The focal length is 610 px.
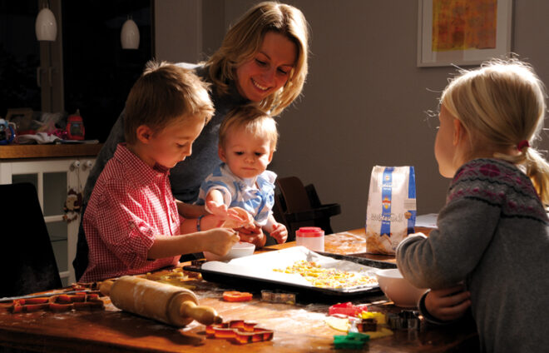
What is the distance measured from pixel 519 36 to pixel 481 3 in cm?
30

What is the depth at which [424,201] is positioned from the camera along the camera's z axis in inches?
151

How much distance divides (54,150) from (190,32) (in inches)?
60.4

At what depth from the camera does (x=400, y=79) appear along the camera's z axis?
3.91m

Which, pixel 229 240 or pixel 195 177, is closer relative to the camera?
pixel 229 240

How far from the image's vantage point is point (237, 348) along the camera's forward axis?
920mm

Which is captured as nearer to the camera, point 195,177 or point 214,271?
point 214,271

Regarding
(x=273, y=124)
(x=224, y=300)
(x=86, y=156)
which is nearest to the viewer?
(x=224, y=300)

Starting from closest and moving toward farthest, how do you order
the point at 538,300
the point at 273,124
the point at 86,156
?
the point at 538,300 → the point at 273,124 → the point at 86,156

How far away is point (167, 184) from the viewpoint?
5.76ft

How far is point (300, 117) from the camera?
443 cm

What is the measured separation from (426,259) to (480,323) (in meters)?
0.14

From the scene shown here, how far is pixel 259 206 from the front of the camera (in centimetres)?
199

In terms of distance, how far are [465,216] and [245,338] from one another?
1.35 ft

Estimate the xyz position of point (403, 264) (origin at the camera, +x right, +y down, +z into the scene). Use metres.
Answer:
(0.24, 0.16, 1.11)

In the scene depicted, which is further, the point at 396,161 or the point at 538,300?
the point at 396,161

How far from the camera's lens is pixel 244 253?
5.07ft

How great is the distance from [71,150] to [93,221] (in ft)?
7.09

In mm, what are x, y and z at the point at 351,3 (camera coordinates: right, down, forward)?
(519, -1164, 4105)

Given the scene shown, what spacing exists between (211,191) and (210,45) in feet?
9.53

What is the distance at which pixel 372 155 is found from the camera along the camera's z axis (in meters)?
4.07

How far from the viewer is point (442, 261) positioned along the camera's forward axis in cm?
103

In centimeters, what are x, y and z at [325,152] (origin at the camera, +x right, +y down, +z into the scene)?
(36, -17, 430)
